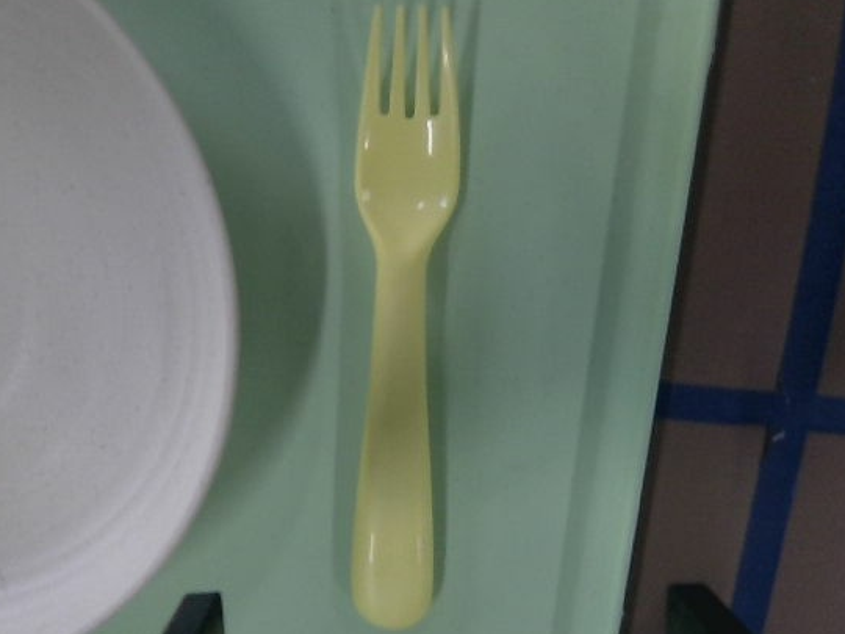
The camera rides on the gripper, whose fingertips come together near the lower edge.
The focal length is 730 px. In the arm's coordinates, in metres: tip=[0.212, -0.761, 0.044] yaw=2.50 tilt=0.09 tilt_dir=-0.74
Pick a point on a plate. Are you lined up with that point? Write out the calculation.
Plate: pixel (61, 312)
Spot straight below the gripper: (444, 542)
Offset right in the picture ≈ -0.101 m
Offset up in the picture ≈ 0.065 m
Picture right, in the arm's axes = (cos(yaw), sin(yaw)) = (cos(2.50), sin(2.50)) = (-0.801, 0.598)
Picture up, in the arm's axes = (-sin(yaw), cos(yaw)) = (-0.598, -0.801)
Move = offset right × picture right + offset up × picture up = -0.101 × (-0.801, 0.598) + 0.065 × (-0.598, -0.801) = (0.042, -0.112) m
Goal = tip + move = (0.212, -0.761) + (0.042, -0.112) = (0.254, -0.873) m
Distance to move = √(0.042² + (-0.112)²) = 0.120 m
Lined up (within 0.02 m)? 0.120 ≥ 0.02, so no
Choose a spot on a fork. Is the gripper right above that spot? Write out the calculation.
Fork: pixel (406, 147)
Spot straight below the gripper: (444, 542)
Offset right in the picture ≈ -0.008 m
Offset up in the picture ≈ 0.104 m
Picture right, in the arm's axes = (cos(yaw), sin(yaw)) = (cos(2.50), sin(2.50)) = (-0.801, 0.598)
Picture up, in the arm's axes = (-sin(yaw), cos(yaw)) = (-0.598, -0.801)
Move = offset right × picture right + offset up × picture up = -0.008 × (-0.801, 0.598) + 0.104 × (-0.598, -0.801) = (-0.056, -0.088) m
Goal = tip + move = (0.212, -0.761) + (-0.056, -0.088) = (0.156, -0.849) m
Distance to move = √((-0.056)² + (-0.088)²) = 0.104 m
Lined up (within 0.02 m)? 0.104 ≥ 0.02, so no
